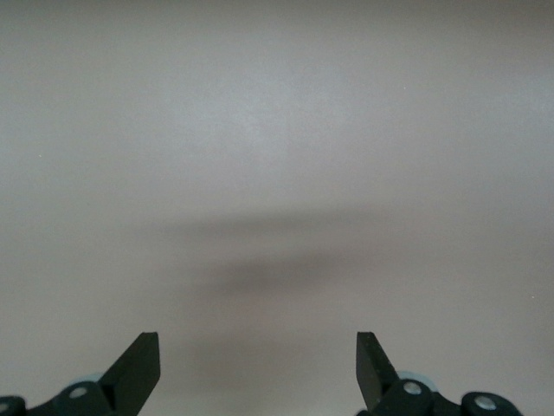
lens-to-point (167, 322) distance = 55 centimetres
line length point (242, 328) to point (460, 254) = 38 centimetres
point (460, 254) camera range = 55 centimetres
